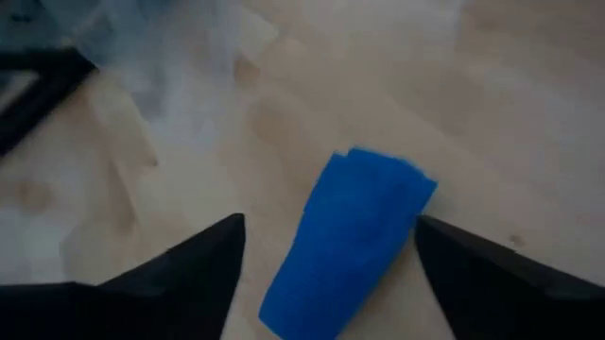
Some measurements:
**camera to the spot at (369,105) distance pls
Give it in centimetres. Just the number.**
22.5

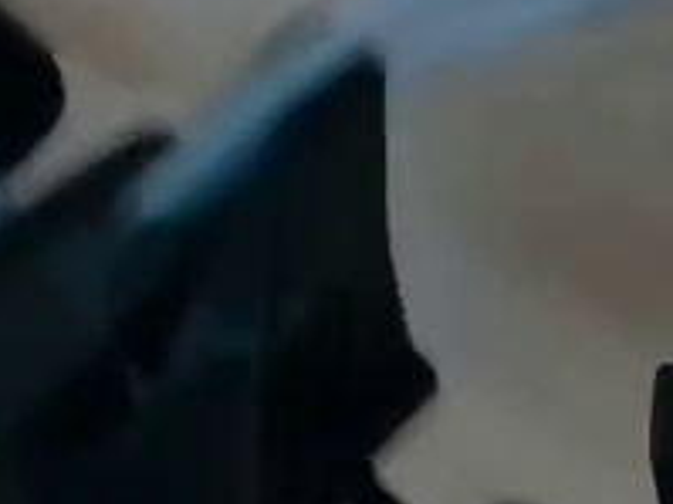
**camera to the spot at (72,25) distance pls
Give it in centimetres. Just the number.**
48.3

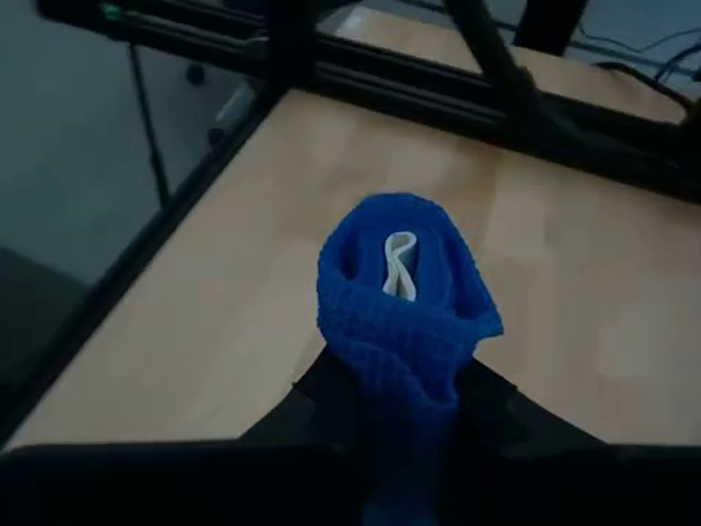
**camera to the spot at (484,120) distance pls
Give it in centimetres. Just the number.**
39.9

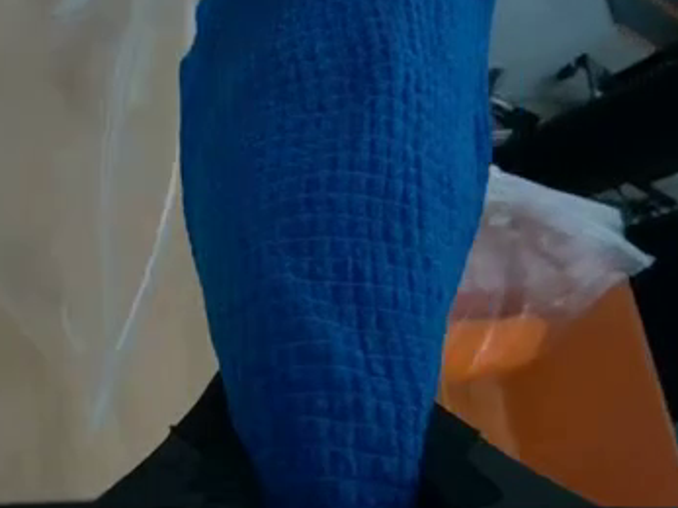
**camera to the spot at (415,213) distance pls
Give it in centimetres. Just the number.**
8.0

